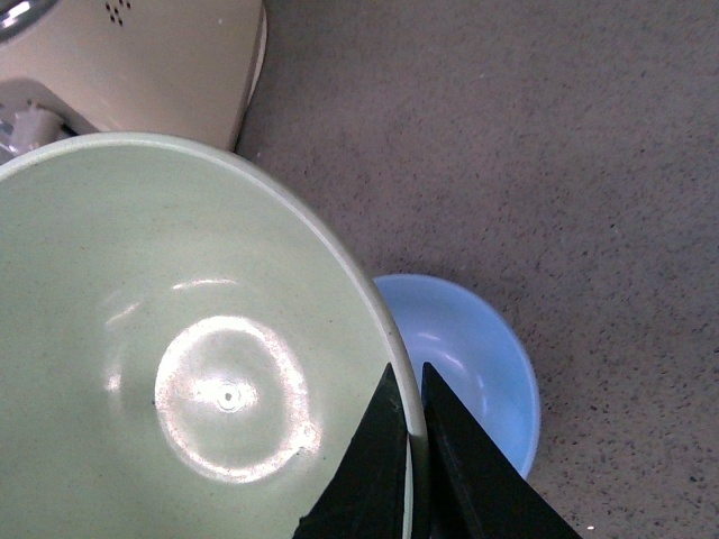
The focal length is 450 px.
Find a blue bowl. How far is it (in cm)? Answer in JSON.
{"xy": [443, 314], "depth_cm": 24.6}
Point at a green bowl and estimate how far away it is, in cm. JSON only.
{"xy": [198, 343], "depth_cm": 14.3}
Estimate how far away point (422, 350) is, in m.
0.269
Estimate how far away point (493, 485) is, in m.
0.065
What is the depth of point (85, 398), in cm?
14.4
